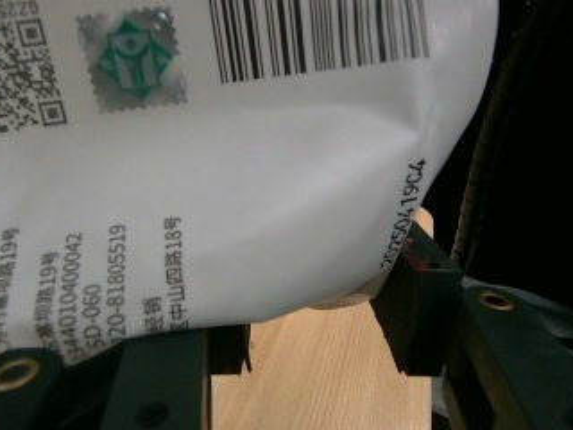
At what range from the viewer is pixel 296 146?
62mm

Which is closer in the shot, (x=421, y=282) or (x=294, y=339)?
(x=421, y=282)

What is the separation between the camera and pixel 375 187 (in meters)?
0.063

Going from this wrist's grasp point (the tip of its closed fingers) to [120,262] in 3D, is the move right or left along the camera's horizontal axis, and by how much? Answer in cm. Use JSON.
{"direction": "left", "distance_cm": 3.1}

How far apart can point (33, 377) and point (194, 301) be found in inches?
0.95

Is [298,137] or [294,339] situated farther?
[294,339]

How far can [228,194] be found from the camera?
62mm

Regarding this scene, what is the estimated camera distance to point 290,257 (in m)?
0.063

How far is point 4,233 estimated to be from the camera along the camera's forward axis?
0.060 metres

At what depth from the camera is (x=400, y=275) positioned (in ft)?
0.263

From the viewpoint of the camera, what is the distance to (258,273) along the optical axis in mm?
62

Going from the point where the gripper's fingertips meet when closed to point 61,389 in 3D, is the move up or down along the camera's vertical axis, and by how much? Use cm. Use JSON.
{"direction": "down", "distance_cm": 1.8}

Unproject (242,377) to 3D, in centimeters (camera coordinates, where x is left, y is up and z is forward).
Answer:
(2.3, -8.7, 20.6)

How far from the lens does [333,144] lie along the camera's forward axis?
0.205 feet

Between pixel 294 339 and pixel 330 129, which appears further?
pixel 294 339

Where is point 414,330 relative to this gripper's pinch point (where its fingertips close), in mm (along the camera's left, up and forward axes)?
(-19, -15, -39)

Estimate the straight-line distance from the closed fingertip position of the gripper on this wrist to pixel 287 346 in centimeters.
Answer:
13.3

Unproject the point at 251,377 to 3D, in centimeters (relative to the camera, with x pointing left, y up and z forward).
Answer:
(1.9, -8.7, 20.7)

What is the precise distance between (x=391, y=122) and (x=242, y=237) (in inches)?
1.18

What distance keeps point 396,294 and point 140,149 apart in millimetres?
57

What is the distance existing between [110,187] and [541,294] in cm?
141.6

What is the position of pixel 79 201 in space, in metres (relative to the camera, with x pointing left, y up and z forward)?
(0.033, 0.002, 0.062)

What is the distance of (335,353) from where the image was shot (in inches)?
9.03

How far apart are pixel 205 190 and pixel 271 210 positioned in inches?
0.44
